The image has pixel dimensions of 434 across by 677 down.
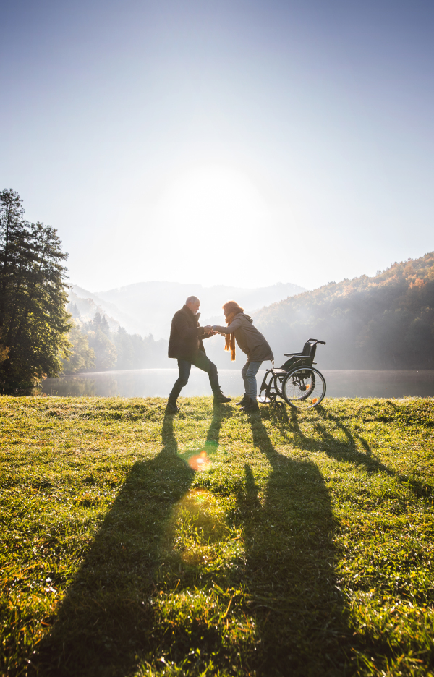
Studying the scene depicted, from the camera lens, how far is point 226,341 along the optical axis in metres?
8.48

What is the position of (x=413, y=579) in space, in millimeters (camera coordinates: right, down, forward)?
(1388, 1705, 1993)

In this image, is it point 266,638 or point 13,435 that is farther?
point 13,435

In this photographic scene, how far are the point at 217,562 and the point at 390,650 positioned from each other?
1.15 m

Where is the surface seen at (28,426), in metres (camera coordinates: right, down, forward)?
(-4.10, 1.91, 6.13)

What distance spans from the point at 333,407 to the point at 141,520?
6.09m

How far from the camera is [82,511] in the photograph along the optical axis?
283cm

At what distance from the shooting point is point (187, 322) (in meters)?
7.79

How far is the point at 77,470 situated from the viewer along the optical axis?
3.82m

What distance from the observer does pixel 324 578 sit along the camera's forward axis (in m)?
2.03

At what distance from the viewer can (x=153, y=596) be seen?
1869 millimetres

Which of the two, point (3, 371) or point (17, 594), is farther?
point (3, 371)

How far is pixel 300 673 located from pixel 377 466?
316 centimetres

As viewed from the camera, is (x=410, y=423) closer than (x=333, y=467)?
No

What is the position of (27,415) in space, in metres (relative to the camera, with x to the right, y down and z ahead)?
(-4.71, 1.92, 7.02)

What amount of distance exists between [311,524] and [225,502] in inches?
36.0

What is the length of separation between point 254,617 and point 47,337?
29.2 m

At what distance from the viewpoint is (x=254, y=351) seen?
7.70 m

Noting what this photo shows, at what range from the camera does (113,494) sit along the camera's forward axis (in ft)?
10.7

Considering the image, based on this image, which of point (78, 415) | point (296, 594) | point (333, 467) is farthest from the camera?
point (78, 415)

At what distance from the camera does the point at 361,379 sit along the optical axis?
46062 millimetres

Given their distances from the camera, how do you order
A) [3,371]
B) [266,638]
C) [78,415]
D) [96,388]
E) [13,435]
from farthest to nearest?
[96,388] > [3,371] > [78,415] > [13,435] > [266,638]

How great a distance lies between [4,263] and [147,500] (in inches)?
1139
